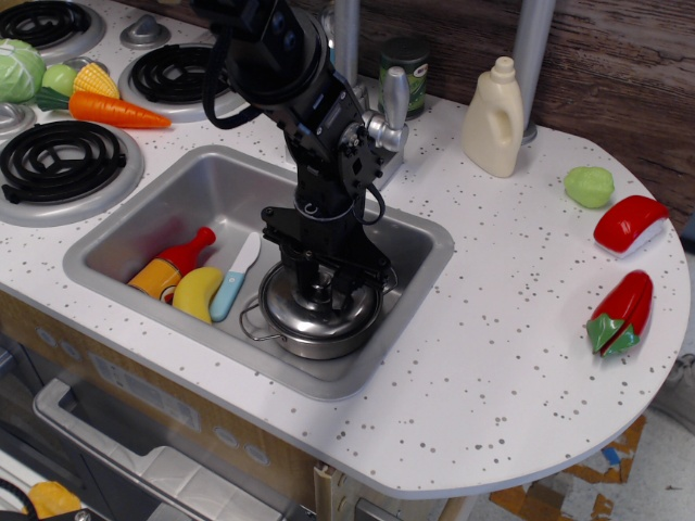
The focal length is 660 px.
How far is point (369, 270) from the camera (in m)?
0.48
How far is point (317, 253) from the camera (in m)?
0.47
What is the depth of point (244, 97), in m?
0.31
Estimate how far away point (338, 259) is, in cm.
48.4
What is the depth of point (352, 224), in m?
0.47
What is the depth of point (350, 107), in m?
0.36
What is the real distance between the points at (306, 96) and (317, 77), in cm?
1.0
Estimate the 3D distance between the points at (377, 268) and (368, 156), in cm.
8.7
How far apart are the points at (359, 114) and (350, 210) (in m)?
0.07
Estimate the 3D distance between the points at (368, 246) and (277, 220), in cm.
7.0
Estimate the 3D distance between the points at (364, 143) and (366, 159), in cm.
1.6
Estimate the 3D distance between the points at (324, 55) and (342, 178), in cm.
10.0
